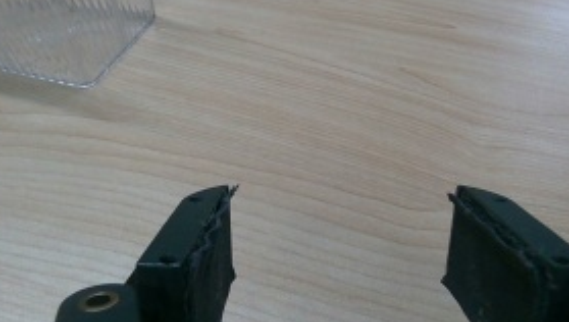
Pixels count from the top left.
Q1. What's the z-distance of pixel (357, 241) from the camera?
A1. 179 mm, roughly.

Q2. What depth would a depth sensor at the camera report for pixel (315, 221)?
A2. Close to 186 mm.

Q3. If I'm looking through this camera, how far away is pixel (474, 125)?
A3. I'd estimate 225 mm.

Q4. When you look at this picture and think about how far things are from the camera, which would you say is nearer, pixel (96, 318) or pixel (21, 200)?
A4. Pixel (96, 318) is closer.

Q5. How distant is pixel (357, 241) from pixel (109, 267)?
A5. It's about 98 mm.

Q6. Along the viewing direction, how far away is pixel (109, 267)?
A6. Roughly 171 mm.

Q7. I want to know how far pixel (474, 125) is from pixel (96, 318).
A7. Approximately 208 mm.

